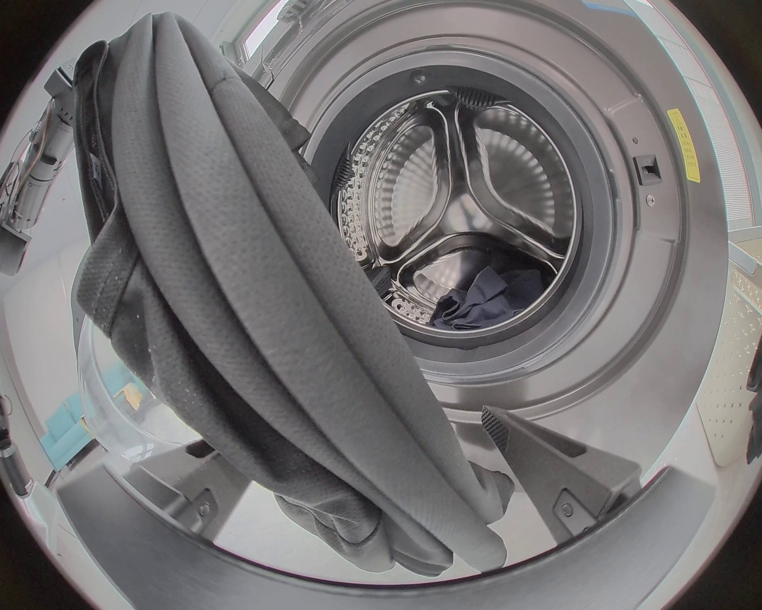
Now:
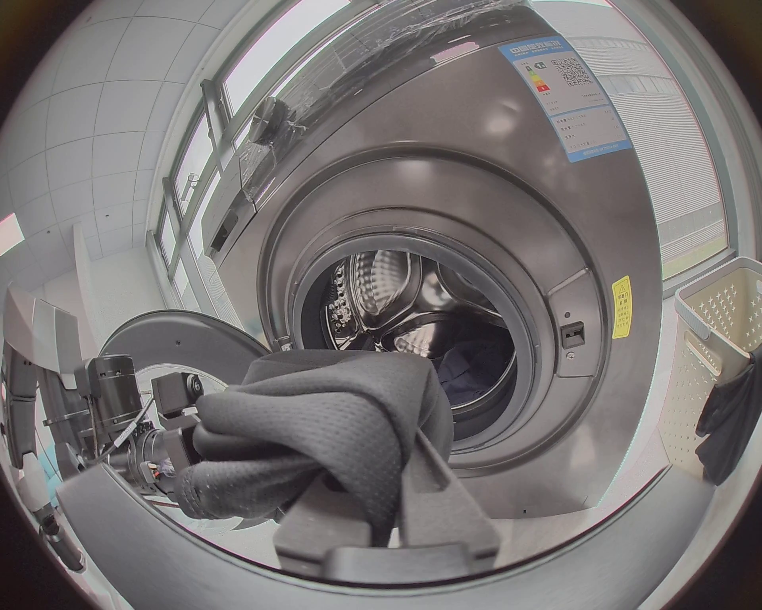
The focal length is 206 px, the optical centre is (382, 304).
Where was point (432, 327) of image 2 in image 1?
[459, 257]
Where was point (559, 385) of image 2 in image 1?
[642, 251]
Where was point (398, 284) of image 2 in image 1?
[421, 208]
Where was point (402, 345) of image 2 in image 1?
[422, 282]
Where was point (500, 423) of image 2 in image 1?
[568, 319]
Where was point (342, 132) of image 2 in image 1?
out of view
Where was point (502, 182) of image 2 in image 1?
out of view
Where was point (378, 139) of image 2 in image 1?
out of view
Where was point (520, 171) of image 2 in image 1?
out of view
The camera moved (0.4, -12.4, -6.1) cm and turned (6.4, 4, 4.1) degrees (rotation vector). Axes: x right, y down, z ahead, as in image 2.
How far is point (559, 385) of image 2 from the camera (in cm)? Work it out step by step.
Match in image 1: (642, 251)
Lens distortion: too large to triangulate
Depth ≈ 15.6 cm
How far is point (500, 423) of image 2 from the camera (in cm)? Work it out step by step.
Match in image 1: (568, 319)
Lens distortion: too large to triangulate
Depth ≈ 20.1 cm
